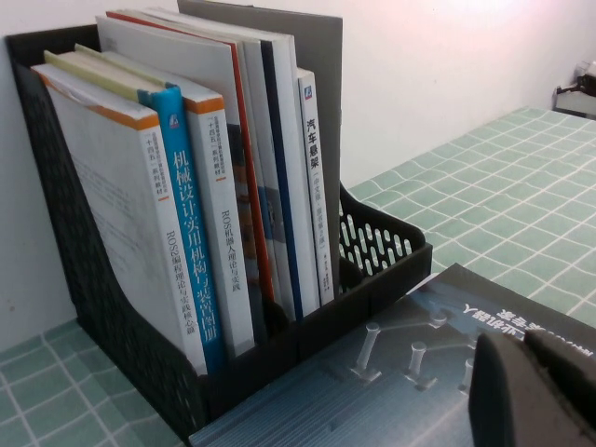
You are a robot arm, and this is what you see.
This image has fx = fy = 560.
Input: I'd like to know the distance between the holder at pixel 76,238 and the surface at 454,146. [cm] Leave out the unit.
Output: 66
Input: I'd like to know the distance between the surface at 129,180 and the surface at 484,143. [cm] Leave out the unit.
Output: 75
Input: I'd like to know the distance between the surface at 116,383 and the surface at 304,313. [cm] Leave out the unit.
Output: 20
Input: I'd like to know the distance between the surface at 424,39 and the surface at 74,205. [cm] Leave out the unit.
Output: 61
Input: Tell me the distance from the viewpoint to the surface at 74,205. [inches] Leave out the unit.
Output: 18
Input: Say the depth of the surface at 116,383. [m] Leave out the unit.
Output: 0.51
